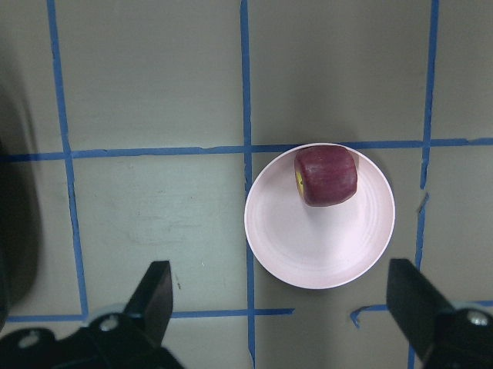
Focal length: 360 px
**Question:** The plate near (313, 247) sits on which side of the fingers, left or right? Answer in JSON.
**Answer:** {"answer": "right"}

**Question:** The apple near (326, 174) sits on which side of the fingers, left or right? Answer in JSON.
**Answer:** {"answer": "right"}

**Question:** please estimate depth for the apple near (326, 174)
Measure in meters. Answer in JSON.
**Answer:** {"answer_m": 0.410}

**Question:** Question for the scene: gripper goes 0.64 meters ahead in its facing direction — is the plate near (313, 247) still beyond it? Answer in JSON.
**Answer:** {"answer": false}

